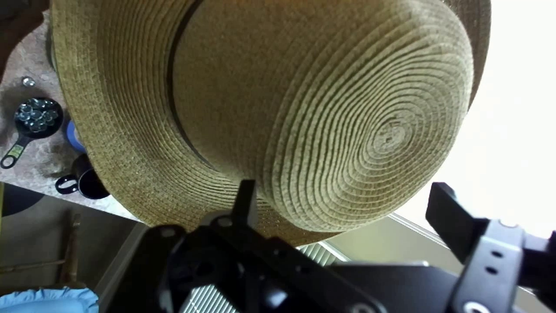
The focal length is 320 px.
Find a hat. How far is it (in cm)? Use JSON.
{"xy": [329, 113], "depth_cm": 14.7}
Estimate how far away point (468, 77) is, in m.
0.17
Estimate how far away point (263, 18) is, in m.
0.15
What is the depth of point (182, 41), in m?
0.18
